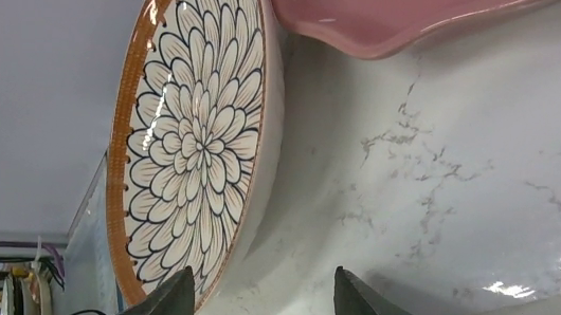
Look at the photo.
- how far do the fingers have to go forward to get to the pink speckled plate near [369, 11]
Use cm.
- 6.9cm
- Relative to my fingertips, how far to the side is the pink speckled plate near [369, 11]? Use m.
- 0.037m to the right
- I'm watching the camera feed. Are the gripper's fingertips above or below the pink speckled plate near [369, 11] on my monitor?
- below
